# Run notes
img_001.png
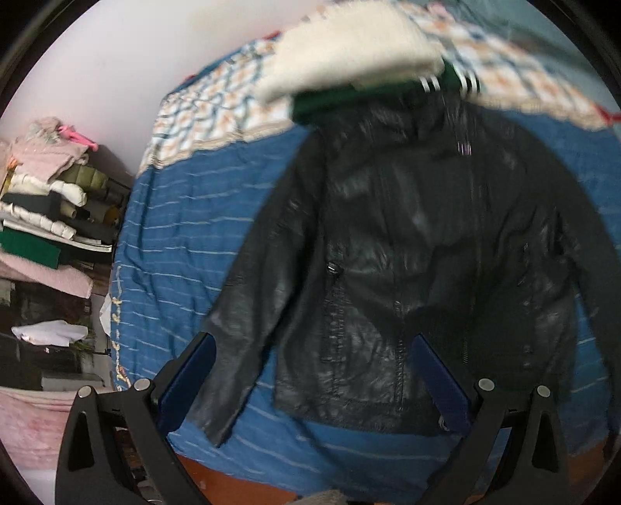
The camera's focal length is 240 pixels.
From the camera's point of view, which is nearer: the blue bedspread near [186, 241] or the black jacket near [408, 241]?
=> the black jacket
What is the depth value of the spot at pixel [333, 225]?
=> 12.8 inches
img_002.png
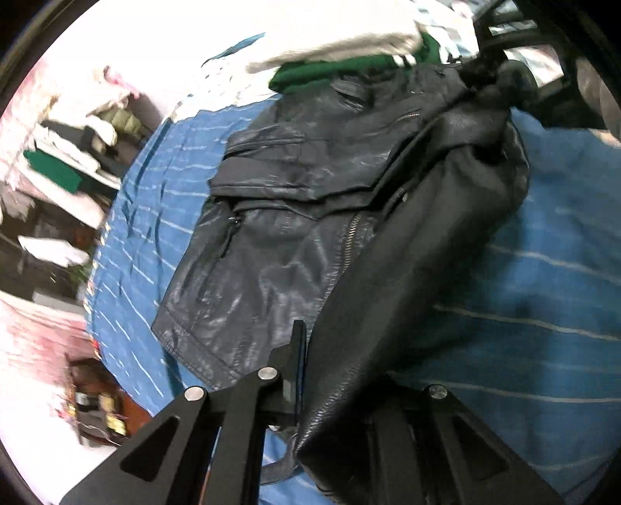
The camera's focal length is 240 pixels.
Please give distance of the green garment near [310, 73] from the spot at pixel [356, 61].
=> 3.3 inches
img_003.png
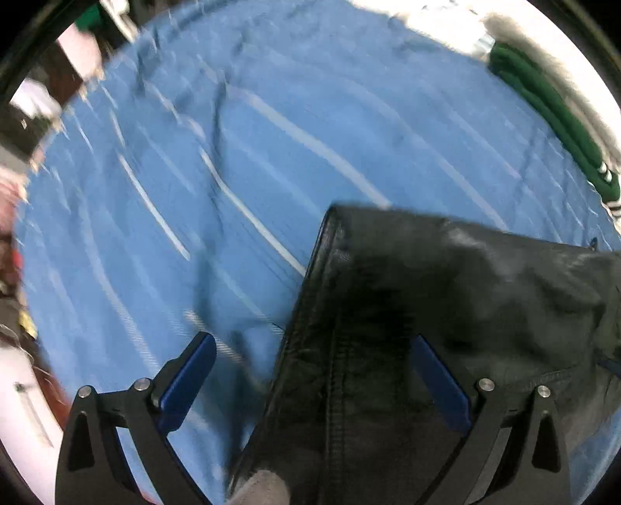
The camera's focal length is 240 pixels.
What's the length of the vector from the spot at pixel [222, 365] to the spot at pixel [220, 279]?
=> 1.9 inches
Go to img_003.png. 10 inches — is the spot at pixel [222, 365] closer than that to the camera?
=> yes
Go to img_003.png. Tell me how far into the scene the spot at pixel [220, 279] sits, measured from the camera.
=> 4.9 inches
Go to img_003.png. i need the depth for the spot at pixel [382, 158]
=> 5.6 inches
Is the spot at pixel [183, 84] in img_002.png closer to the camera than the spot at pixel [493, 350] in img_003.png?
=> no
